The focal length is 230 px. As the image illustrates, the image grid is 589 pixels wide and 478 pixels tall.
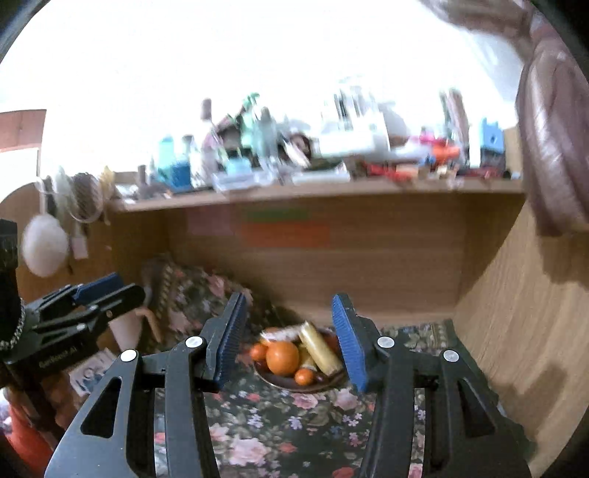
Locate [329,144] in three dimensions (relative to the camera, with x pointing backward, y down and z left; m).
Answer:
(-0.289, -0.137, -0.056)

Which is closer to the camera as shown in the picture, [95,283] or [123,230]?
[95,283]

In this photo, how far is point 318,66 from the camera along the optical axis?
0.401 metres

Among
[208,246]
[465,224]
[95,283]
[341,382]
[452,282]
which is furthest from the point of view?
[208,246]

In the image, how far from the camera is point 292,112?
44.9cm

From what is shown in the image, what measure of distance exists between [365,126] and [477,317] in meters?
0.422

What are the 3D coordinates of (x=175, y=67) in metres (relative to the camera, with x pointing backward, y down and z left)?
(-0.490, -0.554, 0.356)

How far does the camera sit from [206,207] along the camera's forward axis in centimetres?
55.7

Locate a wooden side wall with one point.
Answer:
[523, 330]

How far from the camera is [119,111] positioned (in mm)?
589

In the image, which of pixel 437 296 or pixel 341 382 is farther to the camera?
pixel 437 296

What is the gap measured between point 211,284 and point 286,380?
0.257 metres

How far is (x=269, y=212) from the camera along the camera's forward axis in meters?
0.511

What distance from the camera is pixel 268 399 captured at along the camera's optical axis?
1.059 ft

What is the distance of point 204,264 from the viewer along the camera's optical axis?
607mm

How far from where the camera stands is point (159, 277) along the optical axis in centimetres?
45.7

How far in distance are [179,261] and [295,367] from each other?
0.470 meters

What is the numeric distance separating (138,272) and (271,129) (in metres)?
0.470
